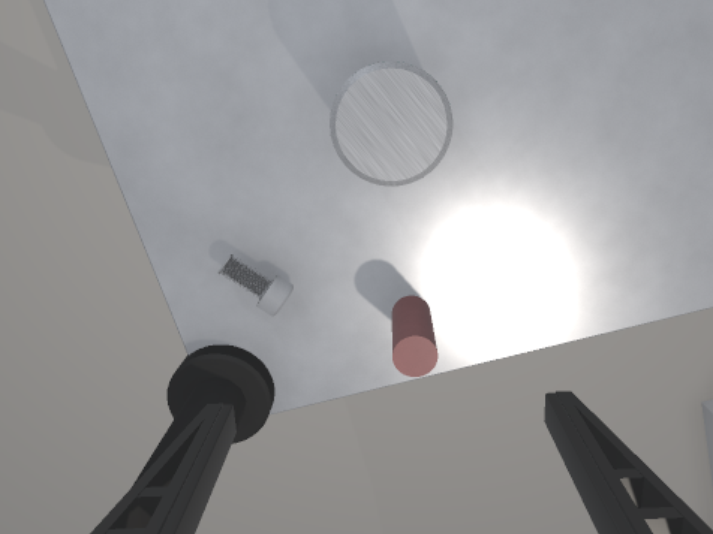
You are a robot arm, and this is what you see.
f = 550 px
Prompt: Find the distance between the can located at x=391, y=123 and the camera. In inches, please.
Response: 12.5 inches

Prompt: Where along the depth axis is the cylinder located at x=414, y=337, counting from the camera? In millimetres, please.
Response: 398 millimetres

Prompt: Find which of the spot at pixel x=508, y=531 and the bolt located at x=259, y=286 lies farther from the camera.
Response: the spot at pixel x=508, y=531

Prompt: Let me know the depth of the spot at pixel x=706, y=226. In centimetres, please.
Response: 43.5 centimetres

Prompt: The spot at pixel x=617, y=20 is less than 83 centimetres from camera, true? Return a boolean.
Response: true

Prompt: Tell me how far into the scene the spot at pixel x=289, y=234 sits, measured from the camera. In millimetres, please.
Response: 459 millimetres

